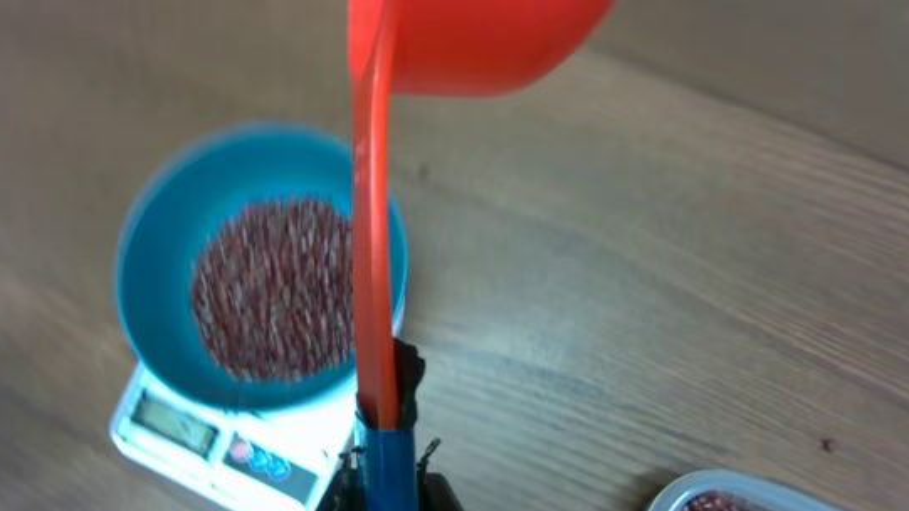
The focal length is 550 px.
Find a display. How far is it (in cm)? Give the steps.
Pixel: (157, 417)
Edges: (138, 406), (212, 443)
Span in pixels = √((212 - 138)² + (443 - 406)²) = 83 px
Actual span ≈ 5.9 cm
Distance from the camera = focal length × actual span / span in pixels = 550 × 5.9 / 83 = 39.1 cm
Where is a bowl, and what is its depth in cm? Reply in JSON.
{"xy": [257, 162], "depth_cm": 34.6}
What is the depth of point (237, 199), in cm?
36.6
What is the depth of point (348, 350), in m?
0.348
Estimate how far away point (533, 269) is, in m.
0.402
